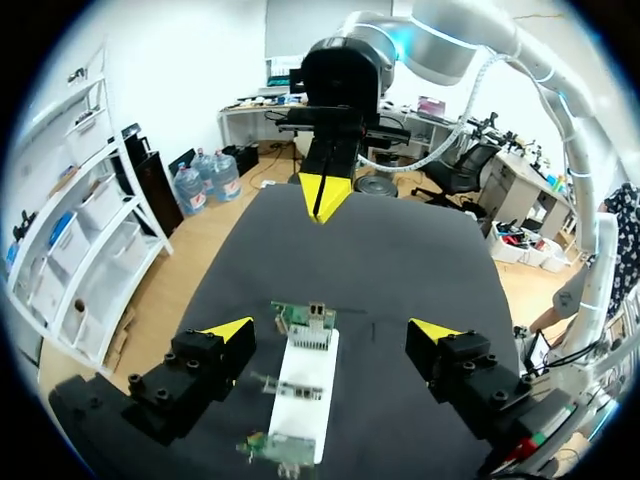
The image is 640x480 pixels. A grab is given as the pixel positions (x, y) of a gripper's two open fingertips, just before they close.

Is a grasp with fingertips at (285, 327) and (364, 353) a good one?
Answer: No

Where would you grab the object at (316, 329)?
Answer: [[272, 303], [339, 335]]

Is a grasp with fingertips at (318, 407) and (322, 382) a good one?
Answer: Yes

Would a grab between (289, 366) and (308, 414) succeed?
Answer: Yes

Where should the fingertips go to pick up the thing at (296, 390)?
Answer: [[292, 405], [296, 375]]

